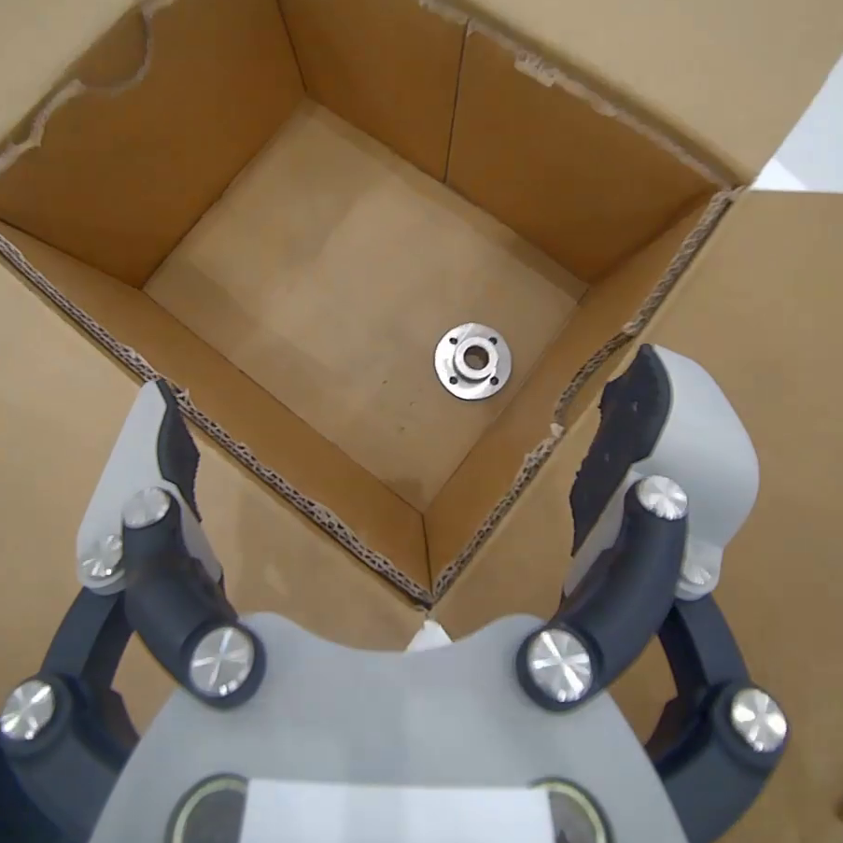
Question: Tell which is farther away: the flat metal flange located at (x=471, y=360) or the cardboard box located at (x=555, y=159).
Answer: the flat metal flange

Question: Verify: width of the flat metal flange located at (x=471, y=360) > 4 in? (yes/no)
Answer: no

